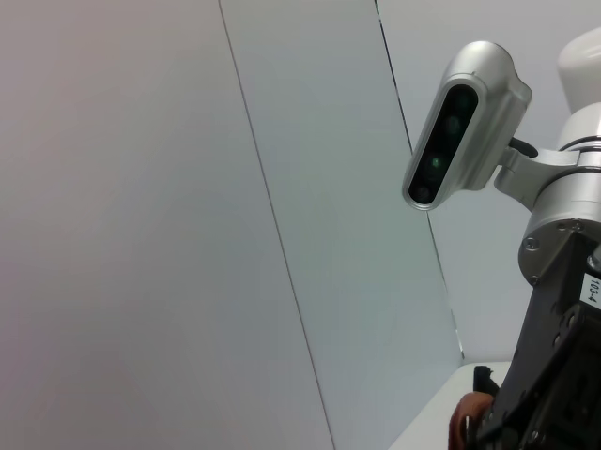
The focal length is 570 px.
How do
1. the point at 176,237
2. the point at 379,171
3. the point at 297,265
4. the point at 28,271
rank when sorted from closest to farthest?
the point at 28,271
the point at 176,237
the point at 297,265
the point at 379,171

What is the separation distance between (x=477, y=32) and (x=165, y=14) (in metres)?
0.471

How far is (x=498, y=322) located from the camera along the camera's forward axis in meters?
0.941

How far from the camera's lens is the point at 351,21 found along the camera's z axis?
34.16 inches

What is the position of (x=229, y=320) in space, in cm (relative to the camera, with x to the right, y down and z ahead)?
(-6.6, 9.5, 58.6)

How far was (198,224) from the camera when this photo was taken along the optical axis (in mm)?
570

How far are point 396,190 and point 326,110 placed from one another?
20.0cm

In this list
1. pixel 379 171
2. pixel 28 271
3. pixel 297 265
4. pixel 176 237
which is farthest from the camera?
pixel 379 171

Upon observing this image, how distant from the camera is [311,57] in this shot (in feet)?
2.526

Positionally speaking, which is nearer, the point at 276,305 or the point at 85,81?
the point at 85,81

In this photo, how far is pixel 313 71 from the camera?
770 millimetres

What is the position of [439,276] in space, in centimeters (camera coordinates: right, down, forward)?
(24.9, 8.4, 98.3)

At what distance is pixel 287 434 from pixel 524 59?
58.8 centimetres

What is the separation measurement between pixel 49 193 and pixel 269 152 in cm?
28.2

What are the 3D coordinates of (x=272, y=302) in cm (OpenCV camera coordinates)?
(-2.4, 8.4, 64.1)

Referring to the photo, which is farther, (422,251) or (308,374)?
(422,251)

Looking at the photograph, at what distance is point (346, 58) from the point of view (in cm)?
83.9

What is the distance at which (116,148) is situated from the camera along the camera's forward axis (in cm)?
50.6

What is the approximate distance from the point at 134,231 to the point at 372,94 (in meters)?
0.503

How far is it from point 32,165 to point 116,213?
0.079m

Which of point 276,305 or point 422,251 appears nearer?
point 276,305

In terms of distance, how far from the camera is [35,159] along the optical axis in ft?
1.468

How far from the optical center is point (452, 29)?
2.791 feet
